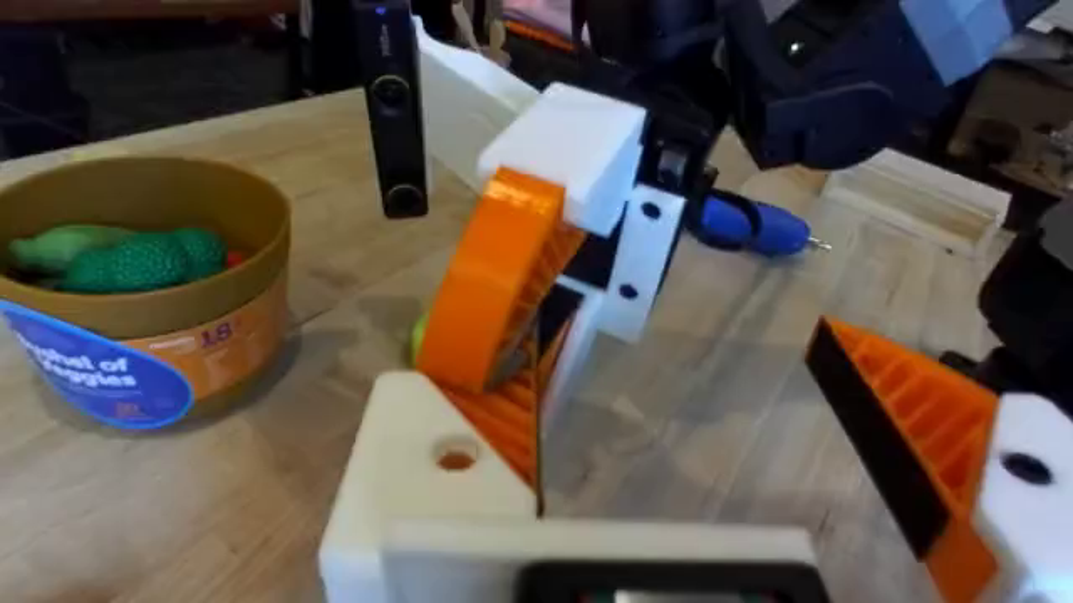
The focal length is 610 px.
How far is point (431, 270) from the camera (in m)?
0.49
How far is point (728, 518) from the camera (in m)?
0.35
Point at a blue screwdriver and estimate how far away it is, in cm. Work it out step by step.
Location: (735, 223)
Opposite edges: (752, 250), (766, 205)
Size in pixels = √((766 - 752)² + (250 - 205)²) = 47 px
True size ≈ 4.5 cm
Distance from the camera = focal length × true size / size in pixels = 610 × 4.5 / 47 = 58.4 cm
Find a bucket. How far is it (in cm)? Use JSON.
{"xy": [155, 357], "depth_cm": 28.7}
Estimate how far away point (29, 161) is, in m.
0.52
